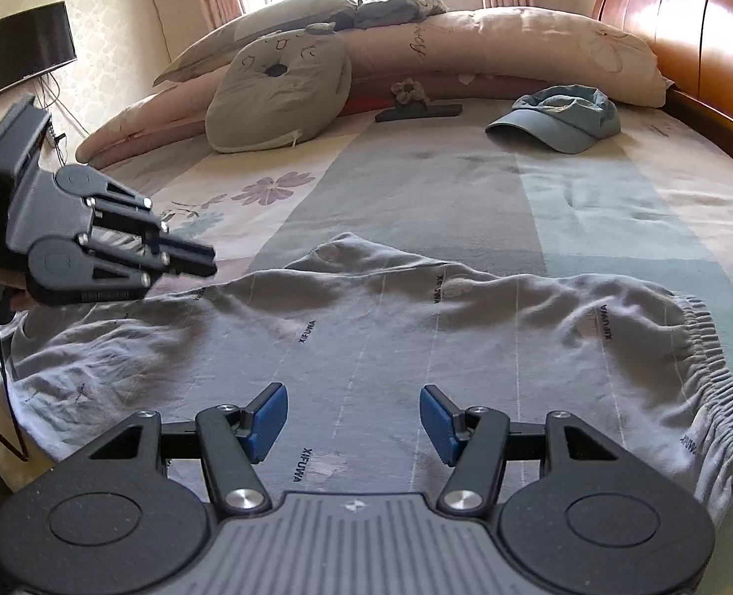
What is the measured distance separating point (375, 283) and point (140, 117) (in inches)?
45.51

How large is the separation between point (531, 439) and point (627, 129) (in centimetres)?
66.5

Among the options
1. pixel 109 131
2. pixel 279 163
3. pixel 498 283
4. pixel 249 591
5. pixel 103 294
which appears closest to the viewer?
pixel 249 591

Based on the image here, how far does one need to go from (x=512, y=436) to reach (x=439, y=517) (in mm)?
49

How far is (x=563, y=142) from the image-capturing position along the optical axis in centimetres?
42.0

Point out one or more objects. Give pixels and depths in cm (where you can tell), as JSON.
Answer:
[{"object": "bedsheet", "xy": [418, 190], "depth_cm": 37.2}, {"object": "blue cap", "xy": [562, 120], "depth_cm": 43.7}, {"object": "wooden headboard", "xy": [691, 41]}, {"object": "grey cushion", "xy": [279, 95], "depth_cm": 60.8}, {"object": "rolled pink quilt", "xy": [492, 51], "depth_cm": 62.0}]

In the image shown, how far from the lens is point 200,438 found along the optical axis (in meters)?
0.080

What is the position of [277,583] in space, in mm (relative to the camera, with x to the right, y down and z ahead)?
(-11, 37, 36)

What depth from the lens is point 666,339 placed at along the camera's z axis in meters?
0.144

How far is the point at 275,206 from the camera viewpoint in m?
0.410

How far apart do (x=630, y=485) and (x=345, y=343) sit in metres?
0.180

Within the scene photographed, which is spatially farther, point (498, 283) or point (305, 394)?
point (498, 283)

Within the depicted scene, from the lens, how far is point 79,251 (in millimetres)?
174

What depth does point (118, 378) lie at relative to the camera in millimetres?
224

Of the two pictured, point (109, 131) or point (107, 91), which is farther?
point (107, 91)

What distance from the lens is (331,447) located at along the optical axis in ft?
0.547

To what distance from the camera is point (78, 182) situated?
202 mm

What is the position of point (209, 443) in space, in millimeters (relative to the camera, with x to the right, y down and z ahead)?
(-37, 34, 77)
